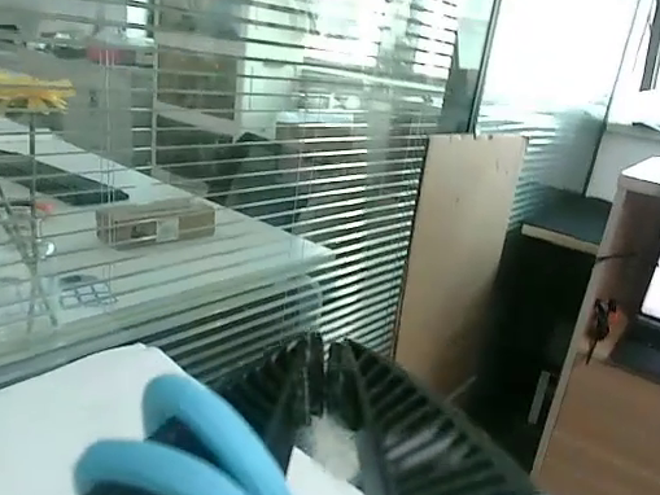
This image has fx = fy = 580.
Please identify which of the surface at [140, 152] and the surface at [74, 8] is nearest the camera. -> the surface at [74, 8]
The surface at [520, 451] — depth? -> 164.3 cm
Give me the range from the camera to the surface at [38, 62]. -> 56.9 cm
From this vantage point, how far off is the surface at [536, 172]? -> 150.3 cm
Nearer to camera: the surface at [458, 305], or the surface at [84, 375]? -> the surface at [84, 375]
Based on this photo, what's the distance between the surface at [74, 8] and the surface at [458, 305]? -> 99.2 cm
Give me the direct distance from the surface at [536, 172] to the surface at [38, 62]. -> 123.6 cm
